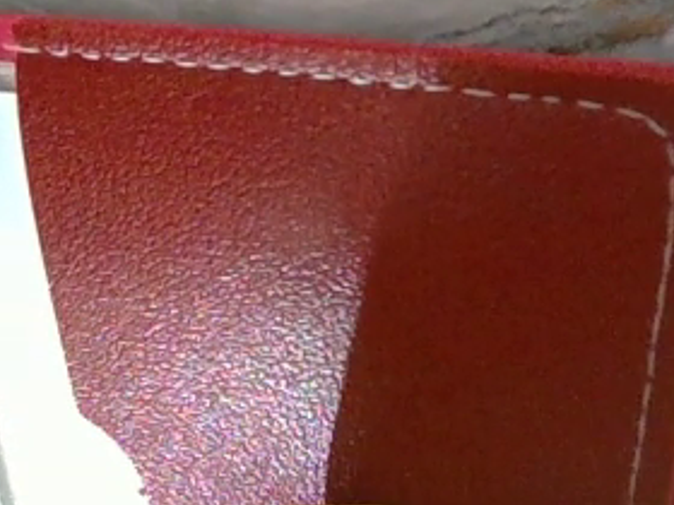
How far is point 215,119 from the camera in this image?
77mm

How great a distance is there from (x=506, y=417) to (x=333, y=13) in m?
0.036

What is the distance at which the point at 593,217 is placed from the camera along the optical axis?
0.069 meters

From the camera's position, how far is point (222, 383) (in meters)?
0.089

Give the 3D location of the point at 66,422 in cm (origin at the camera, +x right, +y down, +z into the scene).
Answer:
(-2.8, 1.8, 10.0)

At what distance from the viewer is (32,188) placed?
88 mm

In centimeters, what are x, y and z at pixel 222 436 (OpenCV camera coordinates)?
(-1.1, 1.8, 9.2)

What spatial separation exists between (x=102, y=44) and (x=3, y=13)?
0.53 inches

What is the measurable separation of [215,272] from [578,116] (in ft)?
0.115

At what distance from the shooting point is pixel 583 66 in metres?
0.067

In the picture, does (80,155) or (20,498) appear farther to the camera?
(20,498)

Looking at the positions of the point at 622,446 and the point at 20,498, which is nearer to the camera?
the point at 622,446

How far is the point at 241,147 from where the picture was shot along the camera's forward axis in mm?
77

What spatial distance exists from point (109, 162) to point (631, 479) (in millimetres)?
52

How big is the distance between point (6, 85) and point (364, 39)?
0.034 m

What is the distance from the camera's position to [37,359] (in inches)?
3.84

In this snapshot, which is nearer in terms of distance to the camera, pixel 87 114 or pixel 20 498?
pixel 87 114

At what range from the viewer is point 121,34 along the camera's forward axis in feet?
0.259

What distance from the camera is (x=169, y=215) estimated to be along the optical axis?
83 mm

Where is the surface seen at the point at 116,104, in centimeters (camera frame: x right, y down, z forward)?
(-1.9, -1.3, 8.0)
